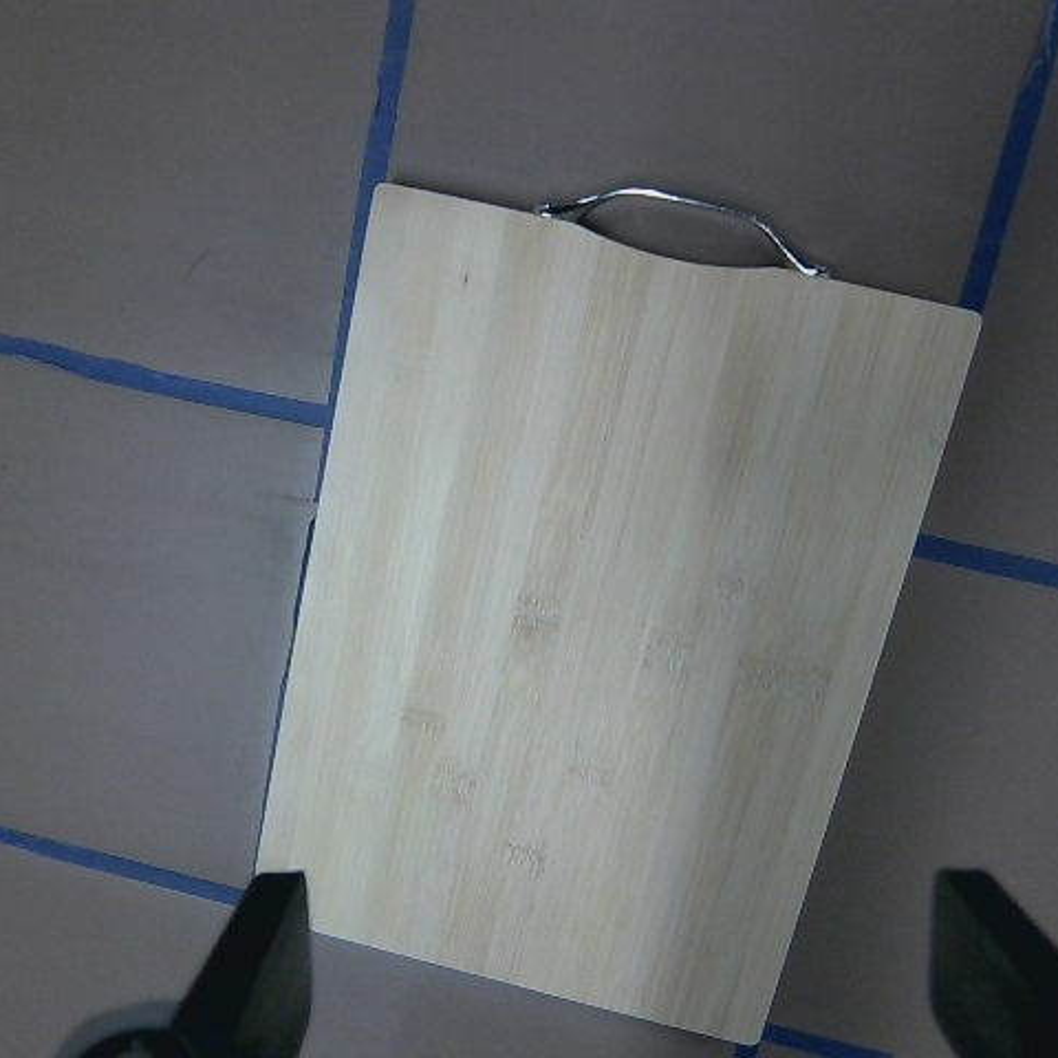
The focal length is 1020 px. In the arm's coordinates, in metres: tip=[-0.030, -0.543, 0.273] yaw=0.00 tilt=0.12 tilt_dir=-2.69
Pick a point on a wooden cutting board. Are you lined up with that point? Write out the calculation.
Wooden cutting board: at (631, 479)
Spot straight below the gripper: (635, 564)
Offset right in the image: about -0.002 m
Offset up in the image: about 0.036 m
Image right, in the arm's axes = (cos(yaw), sin(yaw)) = (cos(0.00), sin(0.00)) = (1.000, 0.000)
Image up, in the arm's axes = (-sin(yaw), cos(yaw)) = (0.000, 1.000)
Move = offset right * image right + offset up * image up = -0.002 * (1.000, 0.000) + 0.036 * (0.000, 1.000) = (-0.002, 0.036) m
Target = tip + move = (-0.030, -0.543) + (-0.002, 0.036) = (-0.032, -0.507) m
Length of the move = sqrt((-0.002)^2 + 0.036^2) = 0.036 m
Lined up (within 0.02 m)? 0.036 >= 0.02, so no
